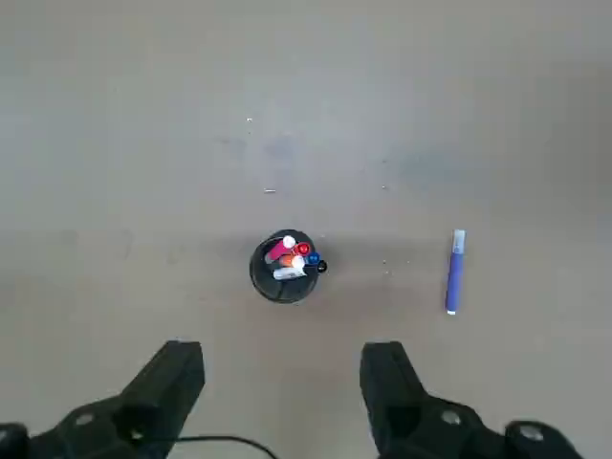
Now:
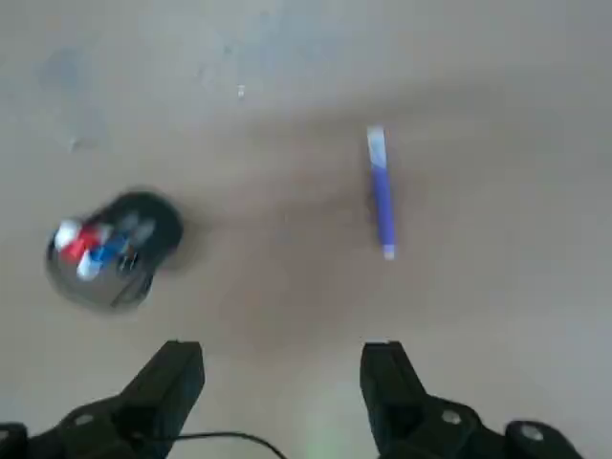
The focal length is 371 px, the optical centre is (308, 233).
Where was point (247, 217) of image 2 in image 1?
[361, 268]
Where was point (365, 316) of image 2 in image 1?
[423, 363]
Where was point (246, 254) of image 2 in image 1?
[352, 294]
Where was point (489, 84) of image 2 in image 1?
[533, 218]
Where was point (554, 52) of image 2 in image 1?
[571, 209]
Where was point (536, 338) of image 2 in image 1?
[545, 409]
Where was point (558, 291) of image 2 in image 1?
[564, 372]
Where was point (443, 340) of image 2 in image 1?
[475, 396]
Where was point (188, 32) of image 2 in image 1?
[365, 147]
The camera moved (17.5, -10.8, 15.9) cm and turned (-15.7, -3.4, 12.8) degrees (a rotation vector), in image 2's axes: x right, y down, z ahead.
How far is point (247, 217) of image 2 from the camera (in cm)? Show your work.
In image 1: (361, 268)
Lens distortion: small
Corrected for the turn = (361, 268) rotated by (15.7, 3.4, -12.8) degrees = (380, 151)
Disparity in x = 380 - 247 = 133 px
Pixels from centre = 380 - 308 = 72 px
Depth = (focal length * move right - pixels from centre * move ahead) / disparity = (371 * 17.5 - 72 * 15.9) / 133 = (6492.5 - 1144.8) / 133 = 5347.7 / 133 = 40.2 cm
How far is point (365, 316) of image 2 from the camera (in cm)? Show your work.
In image 1: (423, 363)
Lens distortion: small
Corrected for the turn = (423, 363) rotated by (15.7, 3.4, -12.8) degrees = (456, 229)
Disparity in x = 456 - 365 = 91 px
Pixels from centre = 456 - 308 = 148 px
Depth = (focal length * move right - pixels from centre * move ahead) / disparity = (371 * 17.5 - 148 * 15.9) / 91 = (6492.5 - 2353.2) / 91 = 4139.3 / 91 = 45.5 cm
